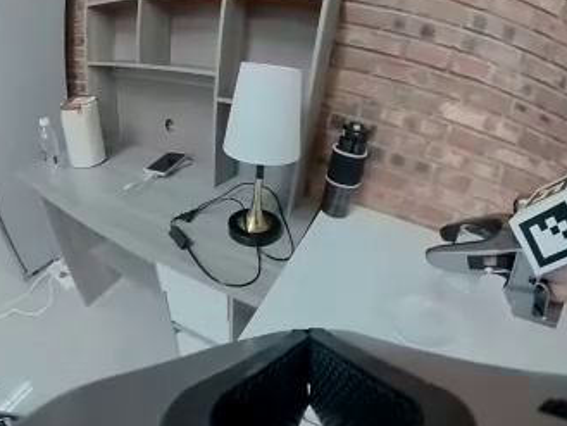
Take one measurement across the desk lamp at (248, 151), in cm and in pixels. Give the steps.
Actual size ≈ 13.5 cm
Opposite edges: (224, 147), (293, 161)
Apparent size = √((293 - 224)² + (161 - 147)²) = 70 px
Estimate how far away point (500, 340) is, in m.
0.438
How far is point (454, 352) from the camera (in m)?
0.407
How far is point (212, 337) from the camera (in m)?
0.658
